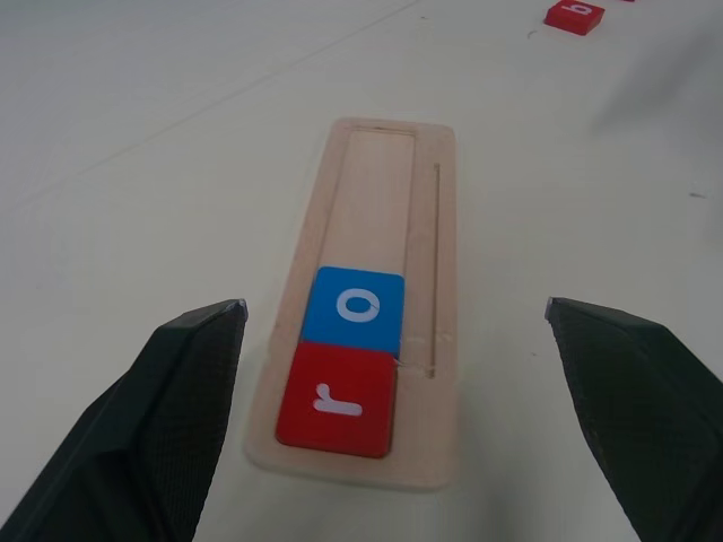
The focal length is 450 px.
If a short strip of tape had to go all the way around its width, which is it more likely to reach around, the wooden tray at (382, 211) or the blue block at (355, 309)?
The blue block

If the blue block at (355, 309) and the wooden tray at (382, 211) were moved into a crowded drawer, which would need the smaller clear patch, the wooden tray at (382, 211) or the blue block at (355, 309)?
The blue block

